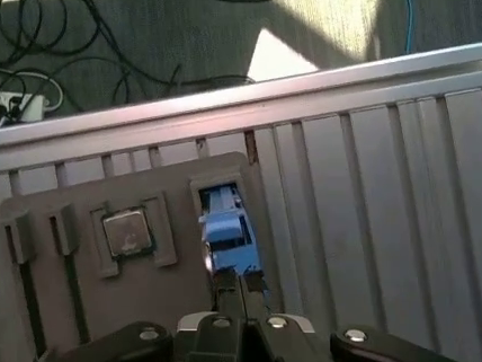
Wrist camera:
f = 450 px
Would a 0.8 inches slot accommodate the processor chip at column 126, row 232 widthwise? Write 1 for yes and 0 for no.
0

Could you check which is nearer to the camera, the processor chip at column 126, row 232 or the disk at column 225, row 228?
The disk.

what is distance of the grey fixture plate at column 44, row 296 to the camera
35.8 centimeters.

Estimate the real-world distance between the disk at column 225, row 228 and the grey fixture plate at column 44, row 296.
22.7 centimeters.

